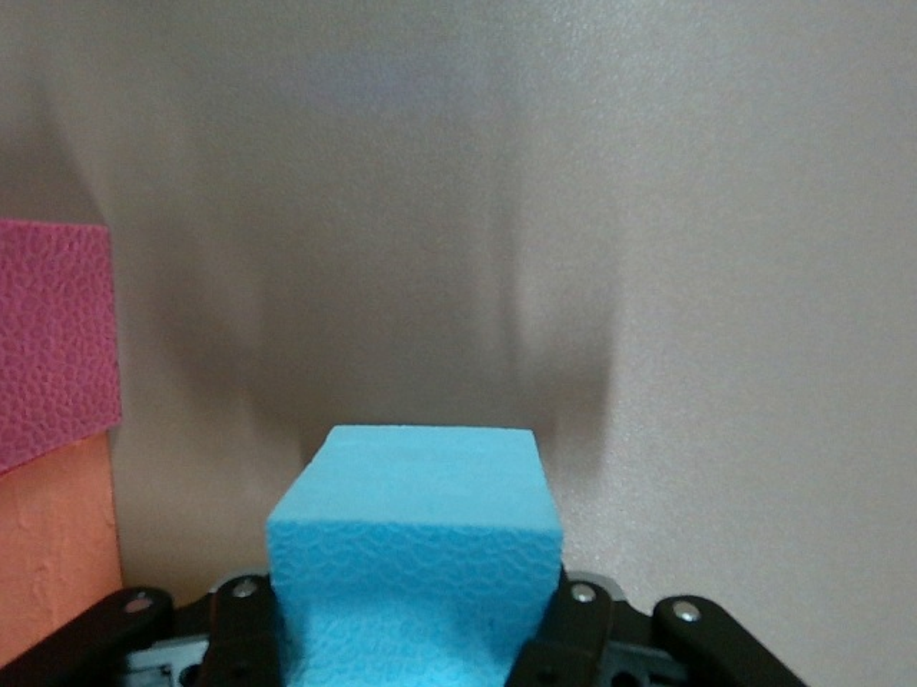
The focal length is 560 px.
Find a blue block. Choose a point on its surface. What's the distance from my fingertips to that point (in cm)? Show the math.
Where the fingertips would meet: pixel (428, 559), depth ≈ 16.4 cm
Blue block: pixel (416, 537), depth ≈ 11.0 cm
Ahead = object depth - fingertip depth = 11.0 - 16.4 = -5.4 cm
Right of the fingertips ≈ 0.1 cm
Down from the fingertips ≈ -2.5 cm
Straight-line distance = √(ahead² + right² + down²) = √((-5.4)² + 0.1² + (-2.5)²) = 6.0 cm
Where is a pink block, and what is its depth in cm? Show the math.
Location: (59, 354)
Edge pixels: (60, 225), (60, 447)
Span in the image = 447 - 225 = 222 px
Actual span ≈ 5.9 cm
Depth = focal length × actual span / span in the image = 560 × 5.9 / 222 = 14.9 cm
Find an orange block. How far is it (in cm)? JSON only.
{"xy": [59, 536], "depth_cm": 15.3}
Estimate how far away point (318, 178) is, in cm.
15.6
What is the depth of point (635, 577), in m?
0.171
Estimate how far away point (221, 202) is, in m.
0.158
